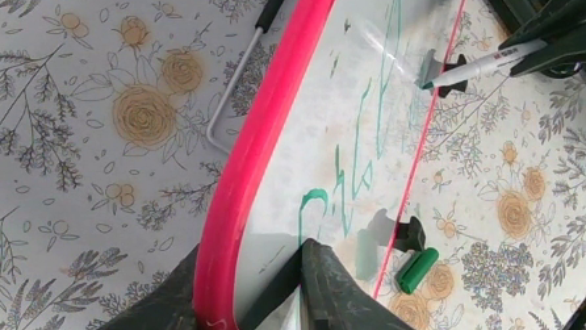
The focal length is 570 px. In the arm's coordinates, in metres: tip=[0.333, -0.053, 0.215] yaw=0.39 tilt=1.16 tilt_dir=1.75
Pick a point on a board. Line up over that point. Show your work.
Board: pixel (318, 172)
Where the gripper would land: (265, 257)
Gap right in the image ~ 0.005 m
Gap up in the image ~ 0.018 m
Image right, in the arm's axes = (cos(yaw), sin(yaw)) = (cos(0.39), sin(0.39)) = (0.925, 0.380)
Image up, in the arm's axes = (-sin(yaw), cos(yaw)) = (-0.380, 0.925)
Move = gap right * image right + gap up * image up = 0.005 * (0.925, 0.380) + 0.018 * (-0.380, 0.925) = (-0.002, 0.019) m
New position = tip + move = (0.333, -0.053) + (-0.002, 0.019) = (0.331, -0.034) m
Length of the move = sqrt((-0.002)**2 + 0.019**2) = 0.019 m
Lined up before moving (within 0.02 m)? 0.019 < 0.02, so yes
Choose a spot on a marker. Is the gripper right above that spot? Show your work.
Marker: pixel (493, 62)
Where the gripper would land: (265, 257)
Gap right in the image ~ 0.183 m
Gap up in the image ~ 0.131 m
Image right, in the arm's axes = (cos(yaw), sin(yaw)) = (cos(0.39), sin(0.39)) = (0.925, 0.380)
Image up, in the arm's axes = (-sin(yaw), cos(yaw)) = (-0.380, 0.925)
Move = gap right * image right + gap up * image up = 0.183 * (0.925, 0.380) + 0.131 * (-0.380, 0.925) = (0.119, 0.191) m
New position = tip + move = (0.333, -0.053) + (0.119, 0.191) = (0.452, 0.138) m
Length of the move = sqrt(0.119**2 + 0.191**2) = 0.225 m
Lined up (within 0.02 m)? 0.225 >= 0.02, so no
